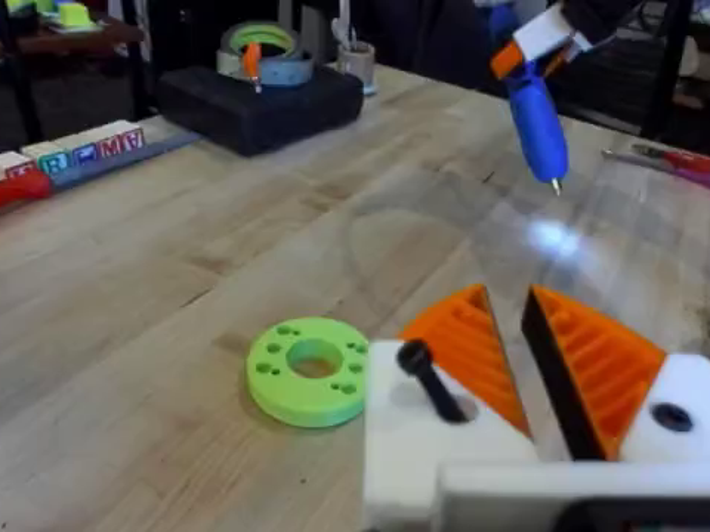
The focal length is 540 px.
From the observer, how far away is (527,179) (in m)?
0.69

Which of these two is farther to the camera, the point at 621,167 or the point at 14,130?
the point at 14,130

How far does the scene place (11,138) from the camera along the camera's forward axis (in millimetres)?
2609

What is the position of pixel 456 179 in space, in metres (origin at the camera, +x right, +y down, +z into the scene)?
(0.127, -0.108, 0.668)

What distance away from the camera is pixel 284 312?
0.43 metres

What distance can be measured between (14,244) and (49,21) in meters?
1.22

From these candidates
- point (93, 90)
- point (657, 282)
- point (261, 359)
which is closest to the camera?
point (261, 359)

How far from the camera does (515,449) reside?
0.323ft

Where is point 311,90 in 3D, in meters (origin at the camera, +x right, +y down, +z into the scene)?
(-0.056, -0.228, 0.705)

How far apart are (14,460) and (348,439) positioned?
0.617ft

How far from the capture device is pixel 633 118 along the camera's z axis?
136.8 centimetres

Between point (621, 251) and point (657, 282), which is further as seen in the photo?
point (621, 251)

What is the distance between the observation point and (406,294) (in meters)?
0.47

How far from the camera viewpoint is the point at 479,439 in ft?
0.33

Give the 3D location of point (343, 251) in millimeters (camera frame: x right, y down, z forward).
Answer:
(-10, -13, 511)

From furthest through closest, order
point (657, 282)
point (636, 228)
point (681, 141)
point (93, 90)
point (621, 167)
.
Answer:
1. point (93, 90)
2. point (681, 141)
3. point (621, 167)
4. point (636, 228)
5. point (657, 282)

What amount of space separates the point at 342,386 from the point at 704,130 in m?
1.48

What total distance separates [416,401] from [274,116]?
0.59m

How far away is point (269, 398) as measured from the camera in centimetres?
33.7

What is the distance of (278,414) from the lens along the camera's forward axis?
1.111 feet

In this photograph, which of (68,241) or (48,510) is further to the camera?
(68,241)

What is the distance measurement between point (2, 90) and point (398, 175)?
325.8 centimetres

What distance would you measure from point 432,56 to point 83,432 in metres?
1.45
